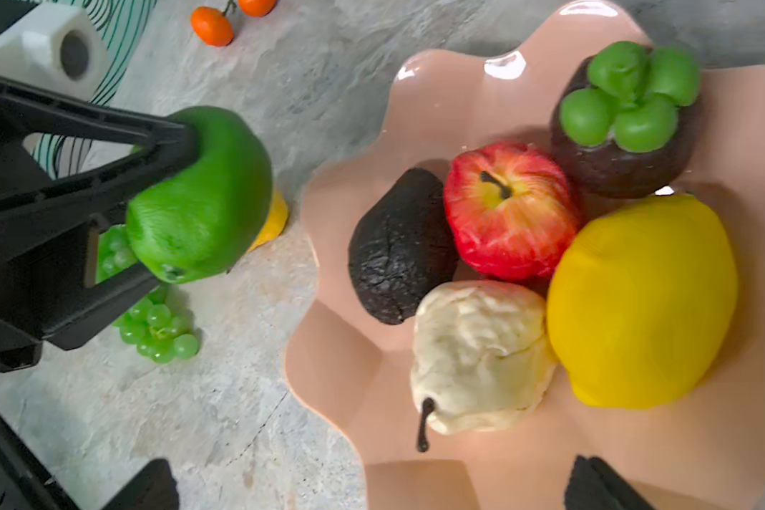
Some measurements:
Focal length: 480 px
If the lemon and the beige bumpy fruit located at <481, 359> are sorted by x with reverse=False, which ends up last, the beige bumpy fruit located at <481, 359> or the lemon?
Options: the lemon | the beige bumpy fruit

the lemon

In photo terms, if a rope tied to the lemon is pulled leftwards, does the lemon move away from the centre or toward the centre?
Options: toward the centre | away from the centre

toward the centre

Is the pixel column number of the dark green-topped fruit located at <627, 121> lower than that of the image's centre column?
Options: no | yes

no

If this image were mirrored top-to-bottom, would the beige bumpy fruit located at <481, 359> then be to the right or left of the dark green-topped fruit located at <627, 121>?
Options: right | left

left

